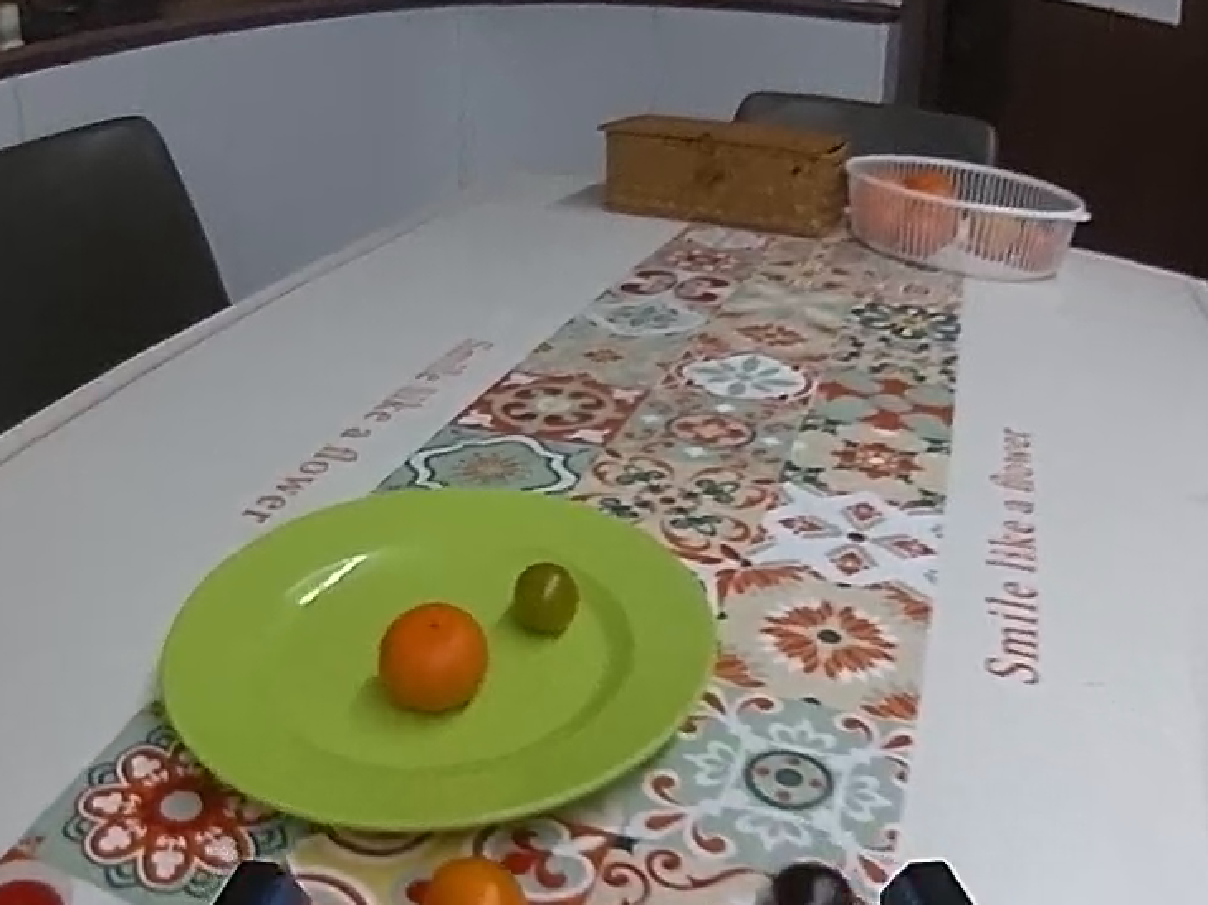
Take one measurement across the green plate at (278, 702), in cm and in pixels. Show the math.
True size ≈ 21.7 cm
Edges: (160, 668), (711, 653)
Size in pixels = sqrt((711 - 160)^2 + (668 - 653)^2) = 551 px
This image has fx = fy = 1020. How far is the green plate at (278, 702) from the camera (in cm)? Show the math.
Distance = focal length * true size / size in pixels = 1020 * 21.7 / 551 = 40.2 cm
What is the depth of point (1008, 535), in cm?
50.9
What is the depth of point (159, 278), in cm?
116.8
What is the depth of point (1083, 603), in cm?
45.9
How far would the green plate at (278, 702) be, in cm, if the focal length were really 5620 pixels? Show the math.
Distance = focal length * true size / size in pixels = 5620 * 21.7 / 551 = 221.3 cm
